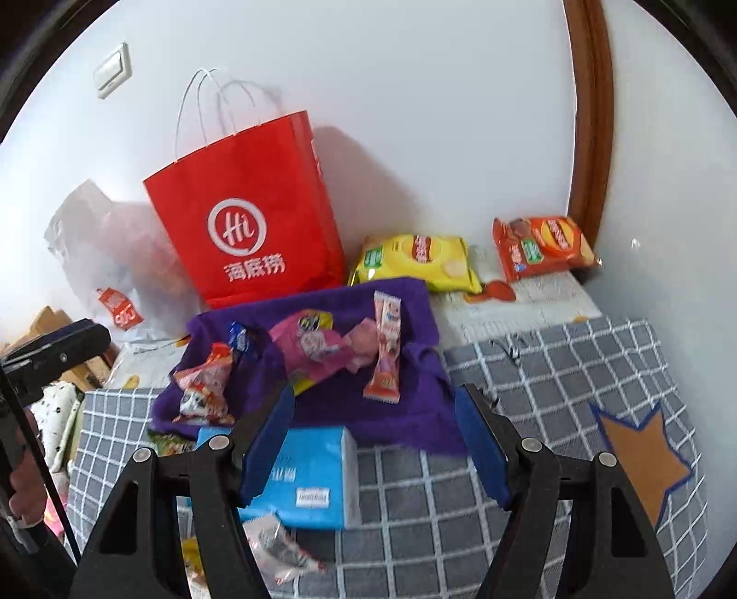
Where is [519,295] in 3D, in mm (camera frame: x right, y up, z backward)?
(229, 29, -408)

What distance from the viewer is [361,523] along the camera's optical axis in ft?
0.699

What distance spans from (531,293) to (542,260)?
2.56 inches

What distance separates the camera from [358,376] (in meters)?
0.327

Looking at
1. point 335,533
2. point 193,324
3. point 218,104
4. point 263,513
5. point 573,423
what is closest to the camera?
point 263,513

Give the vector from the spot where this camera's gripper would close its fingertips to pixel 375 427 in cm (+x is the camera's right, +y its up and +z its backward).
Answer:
(0.0, -7.0, -12.2)

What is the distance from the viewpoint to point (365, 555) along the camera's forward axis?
19.0 centimetres

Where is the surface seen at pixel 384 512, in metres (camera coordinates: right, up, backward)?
(0.010, -0.187, -0.220)

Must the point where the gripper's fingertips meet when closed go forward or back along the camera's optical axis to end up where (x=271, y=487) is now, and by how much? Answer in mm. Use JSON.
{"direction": "forward", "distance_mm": 66}

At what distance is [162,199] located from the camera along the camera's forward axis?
27.7 centimetres

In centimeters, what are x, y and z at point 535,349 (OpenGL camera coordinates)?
(20.5, -4.5, -31.8)

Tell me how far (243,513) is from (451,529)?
186 mm

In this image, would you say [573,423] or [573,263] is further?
[573,263]

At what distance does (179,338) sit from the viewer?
0.428 m

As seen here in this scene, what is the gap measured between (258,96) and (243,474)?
0.421 metres

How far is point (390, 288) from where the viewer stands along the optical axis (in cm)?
39.7

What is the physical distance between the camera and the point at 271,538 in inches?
6.52

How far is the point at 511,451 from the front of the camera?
68 mm

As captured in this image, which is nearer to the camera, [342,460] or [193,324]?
[342,460]

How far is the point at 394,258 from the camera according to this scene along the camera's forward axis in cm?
43.1

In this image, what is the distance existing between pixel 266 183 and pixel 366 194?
0.182 m

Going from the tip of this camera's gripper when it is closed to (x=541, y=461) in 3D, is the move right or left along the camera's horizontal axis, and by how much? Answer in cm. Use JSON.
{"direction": "right", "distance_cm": 4.6}

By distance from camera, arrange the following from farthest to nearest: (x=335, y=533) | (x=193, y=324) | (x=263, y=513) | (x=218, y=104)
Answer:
(x=193, y=324) > (x=218, y=104) > (x=335, y=533) > (x=263, y=513)

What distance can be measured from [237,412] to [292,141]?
0.324m

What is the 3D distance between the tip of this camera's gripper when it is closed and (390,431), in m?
0.145

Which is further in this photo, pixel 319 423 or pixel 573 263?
pixel 573 263

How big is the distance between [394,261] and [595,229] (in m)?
0.442
